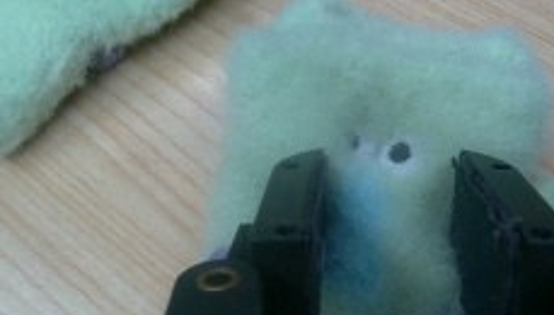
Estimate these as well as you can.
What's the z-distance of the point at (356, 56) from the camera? About 0.096 m.
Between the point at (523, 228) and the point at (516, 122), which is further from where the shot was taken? The point at (516, 122).
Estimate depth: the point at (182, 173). About 0.132 m.
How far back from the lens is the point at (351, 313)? About 0.083 m.
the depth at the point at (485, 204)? About 0.074 m.
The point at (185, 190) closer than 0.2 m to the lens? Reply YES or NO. YES.
